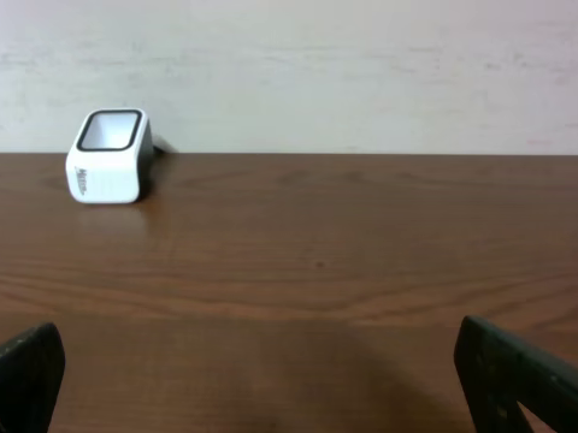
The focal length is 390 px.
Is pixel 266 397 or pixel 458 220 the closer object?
pixel 266 397

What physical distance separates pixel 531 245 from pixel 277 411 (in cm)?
30.7

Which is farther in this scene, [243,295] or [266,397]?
[243,295]

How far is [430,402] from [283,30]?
464 mm

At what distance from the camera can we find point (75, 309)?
316 mm

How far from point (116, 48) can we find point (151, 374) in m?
0.458

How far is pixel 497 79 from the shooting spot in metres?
0.565

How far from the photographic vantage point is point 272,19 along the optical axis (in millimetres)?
515

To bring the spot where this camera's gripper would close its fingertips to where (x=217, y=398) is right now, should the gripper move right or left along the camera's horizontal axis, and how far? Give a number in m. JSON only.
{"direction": "left", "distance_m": 0.038}

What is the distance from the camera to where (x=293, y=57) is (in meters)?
0.540

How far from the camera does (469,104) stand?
0.580 meters

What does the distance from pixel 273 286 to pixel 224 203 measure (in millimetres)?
157

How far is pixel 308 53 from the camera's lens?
538mm

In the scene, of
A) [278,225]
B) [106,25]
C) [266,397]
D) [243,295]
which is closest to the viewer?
[266,397]

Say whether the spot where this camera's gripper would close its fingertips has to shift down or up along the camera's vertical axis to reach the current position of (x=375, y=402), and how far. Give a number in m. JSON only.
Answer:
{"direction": "down", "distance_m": 0.085}

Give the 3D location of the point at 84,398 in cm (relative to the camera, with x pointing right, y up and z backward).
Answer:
(-13.7, -12.3, -25.0)

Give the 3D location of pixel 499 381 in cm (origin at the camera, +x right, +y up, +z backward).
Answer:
(4.3, -3.4, -8.4)

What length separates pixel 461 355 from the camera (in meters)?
0.098

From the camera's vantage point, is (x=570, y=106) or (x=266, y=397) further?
(x=570, y=106)

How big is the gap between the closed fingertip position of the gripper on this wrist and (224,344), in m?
0.211

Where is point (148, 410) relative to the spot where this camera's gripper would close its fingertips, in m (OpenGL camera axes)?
(-0.082, -0.092, -0.150)

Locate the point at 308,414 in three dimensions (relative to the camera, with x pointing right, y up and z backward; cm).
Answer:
(1.2, -12.5, -24.8)

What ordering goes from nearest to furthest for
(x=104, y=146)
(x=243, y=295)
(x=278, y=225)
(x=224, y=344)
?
(x=224, y=344) → (x=243, y=295) → (x=278, y=225) → (x=104, y=146)

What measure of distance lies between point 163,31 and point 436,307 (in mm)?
477

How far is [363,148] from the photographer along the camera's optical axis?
0.612 m

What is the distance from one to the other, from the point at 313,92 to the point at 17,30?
0.427 m

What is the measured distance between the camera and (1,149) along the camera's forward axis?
60.0 cm
